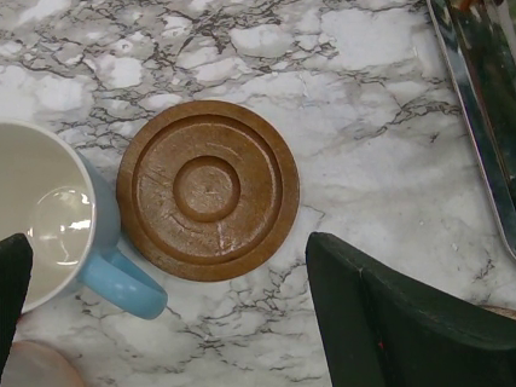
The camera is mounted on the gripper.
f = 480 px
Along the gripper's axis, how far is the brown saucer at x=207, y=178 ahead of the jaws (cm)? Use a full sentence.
Along the gripper's pointing direction, the brown saucer at x=207, y=178 lies ahead of the fingertips by 10.7 centimetres.
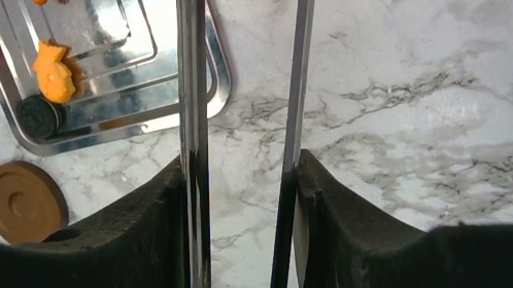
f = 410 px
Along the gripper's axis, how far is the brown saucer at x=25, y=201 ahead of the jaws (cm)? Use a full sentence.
Along the gripper's pointing direction, the brown saucer at x=25, y=201 lies ahead of the fingertips by 13.0 centimetres.
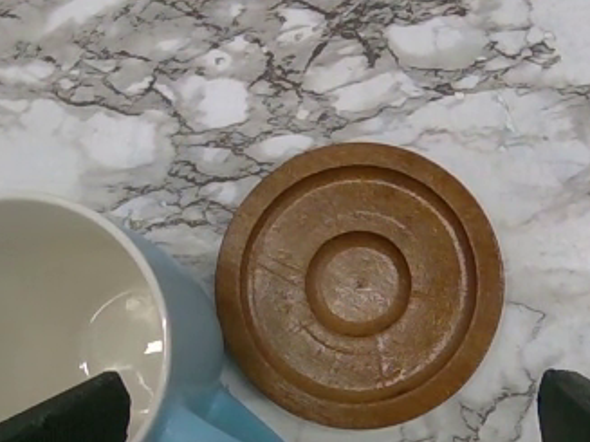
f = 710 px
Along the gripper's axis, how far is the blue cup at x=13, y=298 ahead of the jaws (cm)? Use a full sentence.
Along the gripper's pointing direction, the blue cup at x=13, y=298 lies ahead of the fingertips by 6.7 centimetres.
